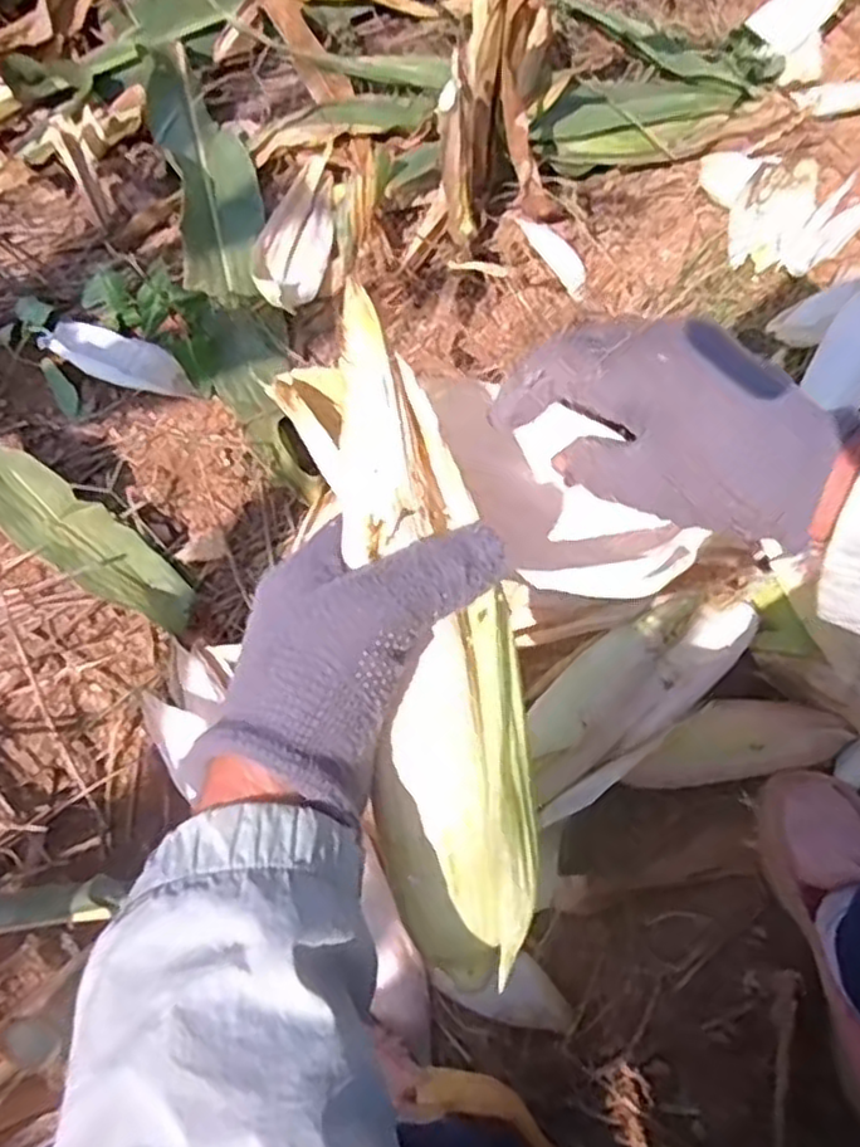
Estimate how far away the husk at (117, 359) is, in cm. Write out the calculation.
Edges: (38, 339), (197, 392)
Physical size ≈ 17.4 cm
Size in pixels = √((197 - 38)² + (392 - 339)²) = 168 px
Focal length ≈ 830 px
Depth = focal length · physical size / size in pixels = 830 · 17.4 / 168 = 86.0 cm
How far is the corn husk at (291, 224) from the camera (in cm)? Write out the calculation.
Edges: (328, 148), (272, 306)
Physical size ≈ 18.9 cm
Size in pixels = √((328 - 272)² + (306 - 148)²) = 168 px
Depth = focal length · physical size / size in pixels = 830 · 18.9 / 168 = 93.4 cm
